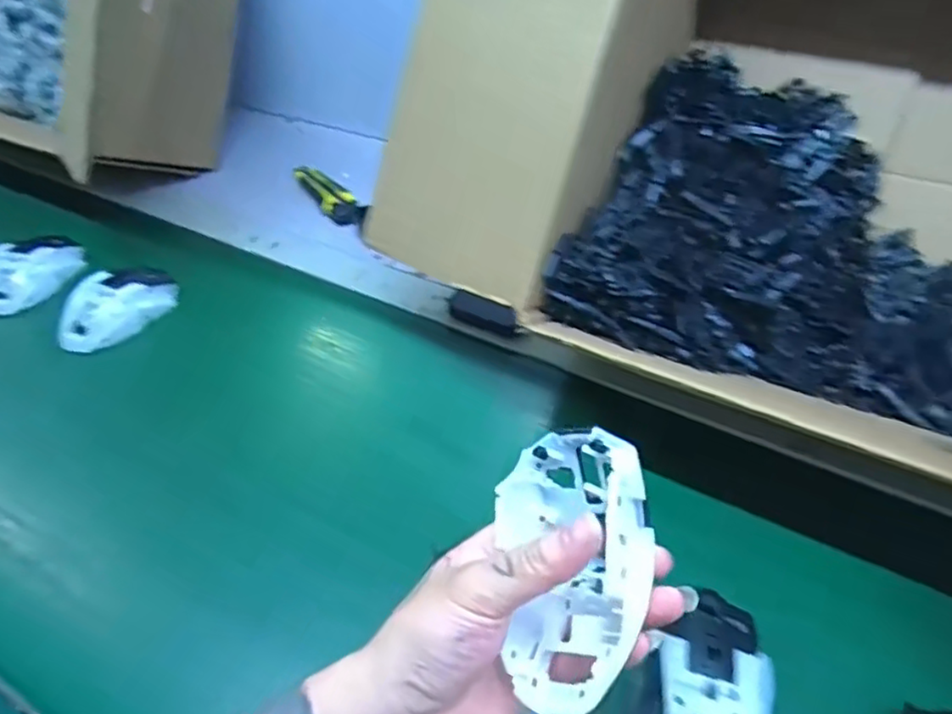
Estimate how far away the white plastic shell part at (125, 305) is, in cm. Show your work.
Edge pixels: (57, 341), (176, 282)
Actual span ≈ 12.5 cm
Span in pixels = sqrt((176 - 57)^2 + (341 - 282)^2) = 133 px
Focal length ≈ 650 px
Distance from the camera = focal length * actual span / span in pixels = 650 * 12.5 / 133 = 61.1 cm
